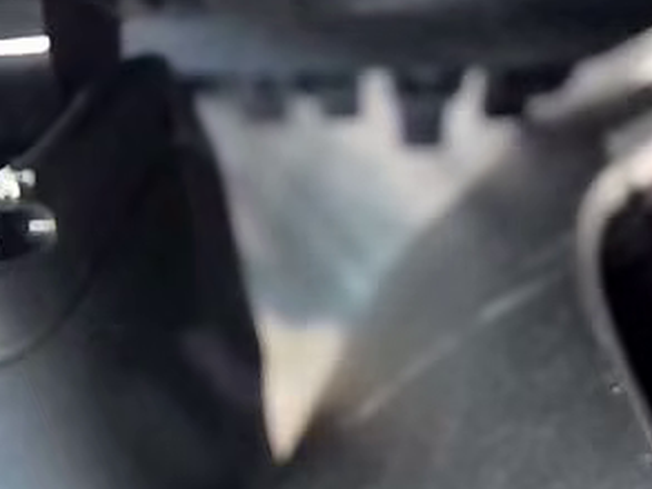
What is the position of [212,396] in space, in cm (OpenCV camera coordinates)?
(-1.3, 1.7, 7.6)

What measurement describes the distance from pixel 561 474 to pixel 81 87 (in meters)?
0.06

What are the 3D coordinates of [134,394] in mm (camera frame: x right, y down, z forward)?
(-19, 15, 68)

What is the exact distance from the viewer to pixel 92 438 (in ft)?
0.22

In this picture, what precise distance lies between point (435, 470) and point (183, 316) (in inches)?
1.18

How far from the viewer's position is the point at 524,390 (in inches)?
2.73

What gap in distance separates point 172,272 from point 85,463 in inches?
0.79

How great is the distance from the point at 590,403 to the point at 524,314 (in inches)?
0.48

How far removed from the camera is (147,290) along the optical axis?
69mm

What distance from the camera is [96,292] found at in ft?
0.21

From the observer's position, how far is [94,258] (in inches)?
2.51

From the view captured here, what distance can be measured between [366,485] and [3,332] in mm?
38

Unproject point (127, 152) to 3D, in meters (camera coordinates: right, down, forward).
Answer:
(-0.020, -0.009, 0.066)

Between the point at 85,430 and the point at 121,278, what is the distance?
0.01m

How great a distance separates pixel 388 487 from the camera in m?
0.07

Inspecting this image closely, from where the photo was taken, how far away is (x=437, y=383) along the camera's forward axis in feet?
0.24

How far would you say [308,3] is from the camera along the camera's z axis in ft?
0.21

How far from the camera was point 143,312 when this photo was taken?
68mm
